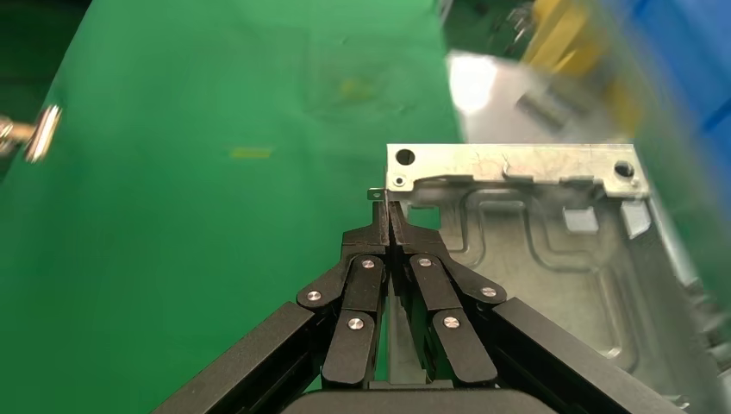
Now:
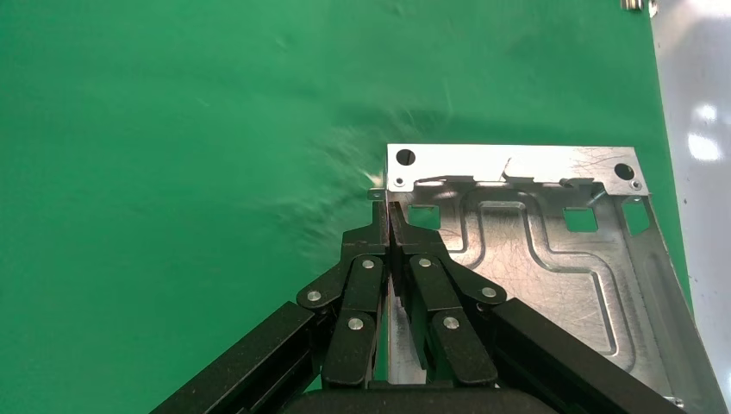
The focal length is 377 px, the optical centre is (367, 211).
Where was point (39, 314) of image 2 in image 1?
out of view
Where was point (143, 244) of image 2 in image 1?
out of view
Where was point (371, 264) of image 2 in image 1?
on the gripper
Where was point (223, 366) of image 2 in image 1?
on the gripper
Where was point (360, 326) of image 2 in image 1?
on the gripper
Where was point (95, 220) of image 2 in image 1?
out of view
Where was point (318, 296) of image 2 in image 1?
on the gripper
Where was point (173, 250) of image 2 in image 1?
out of view
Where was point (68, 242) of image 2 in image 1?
out of view
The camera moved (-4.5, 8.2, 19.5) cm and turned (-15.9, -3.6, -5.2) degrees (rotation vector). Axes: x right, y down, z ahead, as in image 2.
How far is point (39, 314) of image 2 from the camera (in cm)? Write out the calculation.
Match in image 1: out of view, so can't triangulate
Depth by eye: about 17.8 cm
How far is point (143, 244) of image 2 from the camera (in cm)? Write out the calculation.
Match in image 1: out of view, so can't triangulate
Depth by eye: about 19.3 cm
